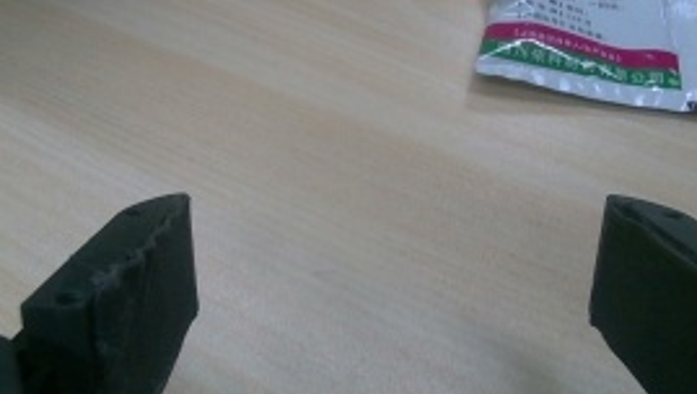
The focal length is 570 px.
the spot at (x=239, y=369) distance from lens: 0.120m
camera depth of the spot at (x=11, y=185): 0.148m
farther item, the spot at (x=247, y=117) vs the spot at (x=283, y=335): The spot at (x=247, y=117)
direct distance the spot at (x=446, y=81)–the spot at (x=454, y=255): 0.060m
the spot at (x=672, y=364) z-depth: 0.078m
